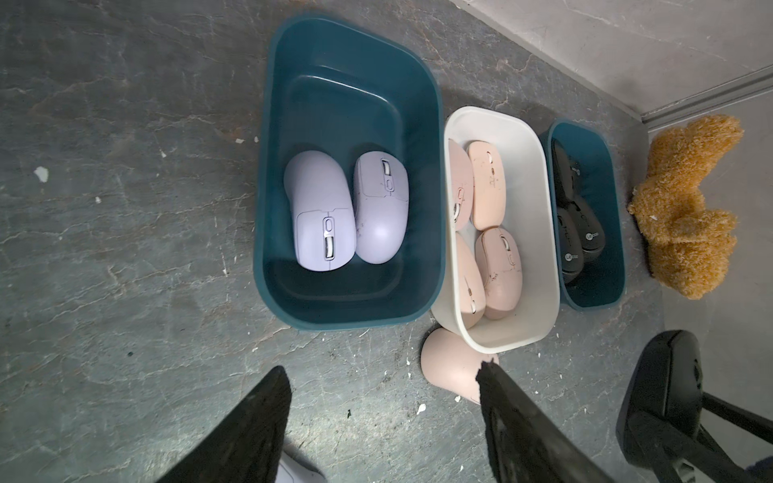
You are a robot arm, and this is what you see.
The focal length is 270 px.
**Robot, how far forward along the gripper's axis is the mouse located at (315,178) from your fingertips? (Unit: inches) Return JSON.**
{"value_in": 6.9}

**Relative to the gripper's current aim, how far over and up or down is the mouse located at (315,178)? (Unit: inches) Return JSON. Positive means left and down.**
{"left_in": 2.5, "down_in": -0.7}

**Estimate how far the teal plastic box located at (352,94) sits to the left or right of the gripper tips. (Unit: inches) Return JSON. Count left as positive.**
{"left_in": 1.4}

